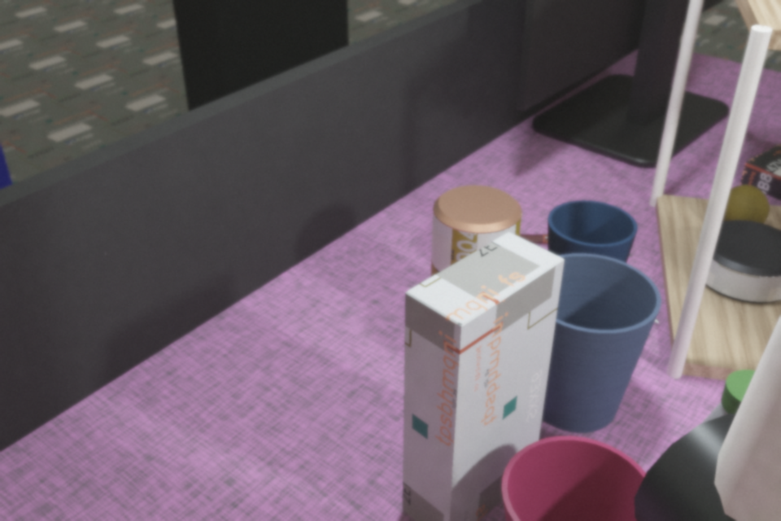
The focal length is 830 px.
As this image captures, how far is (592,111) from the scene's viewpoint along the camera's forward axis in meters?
1.022

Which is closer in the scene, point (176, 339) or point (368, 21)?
point (176, 339)

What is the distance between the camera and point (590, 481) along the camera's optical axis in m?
0.491

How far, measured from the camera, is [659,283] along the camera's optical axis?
0.742 meters

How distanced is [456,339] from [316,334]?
0.278m

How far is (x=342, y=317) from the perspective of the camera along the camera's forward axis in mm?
702

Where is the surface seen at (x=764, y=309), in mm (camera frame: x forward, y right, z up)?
(691, 310, -41)

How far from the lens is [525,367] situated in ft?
1.592

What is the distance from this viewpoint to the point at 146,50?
374.5cm

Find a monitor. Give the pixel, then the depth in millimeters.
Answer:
[603,105], 1038 millimeters

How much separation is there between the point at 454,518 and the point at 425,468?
0.037 m

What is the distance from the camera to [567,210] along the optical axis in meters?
0.668

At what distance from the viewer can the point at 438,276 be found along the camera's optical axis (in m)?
0.449

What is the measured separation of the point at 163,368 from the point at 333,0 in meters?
2.124

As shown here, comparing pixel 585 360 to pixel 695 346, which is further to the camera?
pixel 695 346

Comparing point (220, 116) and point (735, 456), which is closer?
point (735, 456)

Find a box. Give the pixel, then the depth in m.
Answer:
[475,375], 0.446 m

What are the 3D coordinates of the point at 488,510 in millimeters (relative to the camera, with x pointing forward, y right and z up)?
(533, 63, -160)

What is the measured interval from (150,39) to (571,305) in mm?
3643
